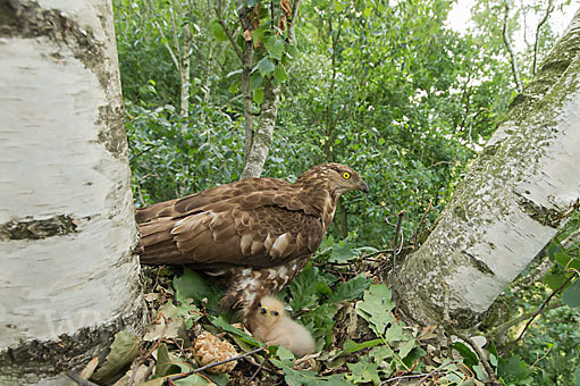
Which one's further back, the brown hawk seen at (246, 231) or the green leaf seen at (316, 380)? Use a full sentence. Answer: Between the brown hawk seen at (246, 231) and the green leaf seen at (316, 380), the one lying at greater depth is the brown hawk.
